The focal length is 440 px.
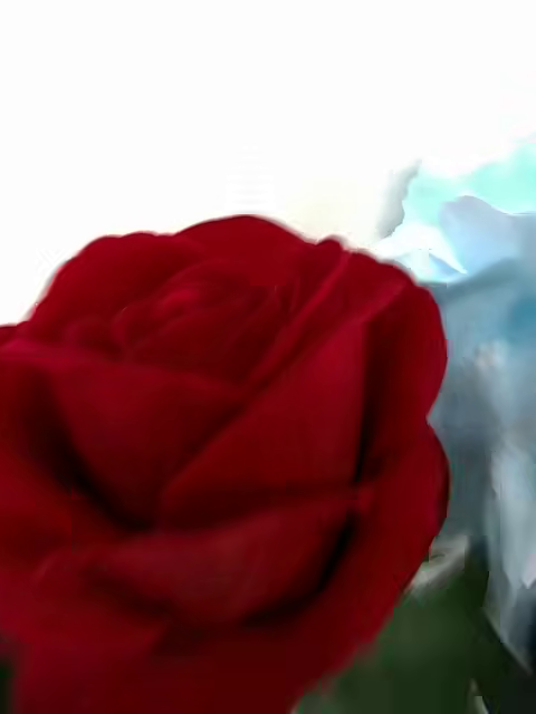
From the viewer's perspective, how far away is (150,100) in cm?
9.7

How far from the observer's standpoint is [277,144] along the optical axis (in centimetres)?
10.4

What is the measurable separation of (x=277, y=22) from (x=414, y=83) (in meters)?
0.04

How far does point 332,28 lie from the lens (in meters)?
0.10

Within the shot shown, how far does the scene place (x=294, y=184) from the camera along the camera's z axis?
10.7 centimetres

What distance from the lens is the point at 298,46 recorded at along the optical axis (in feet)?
0.33

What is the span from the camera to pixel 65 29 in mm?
91

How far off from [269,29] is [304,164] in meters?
0.03

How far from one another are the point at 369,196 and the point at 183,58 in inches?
2.10

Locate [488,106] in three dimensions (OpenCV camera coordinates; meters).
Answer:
(0.058, -0.065, 0.112)

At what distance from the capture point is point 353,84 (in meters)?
0.10

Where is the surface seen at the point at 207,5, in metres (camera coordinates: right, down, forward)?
(-0.013, -0.078, 0.095)

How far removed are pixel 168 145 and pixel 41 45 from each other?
3.1 centimetres

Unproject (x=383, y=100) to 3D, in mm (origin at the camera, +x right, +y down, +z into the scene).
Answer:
(29, -63, 107)

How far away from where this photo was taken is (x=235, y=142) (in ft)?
0.34

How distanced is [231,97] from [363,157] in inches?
1.37

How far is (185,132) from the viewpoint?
3.92 inches
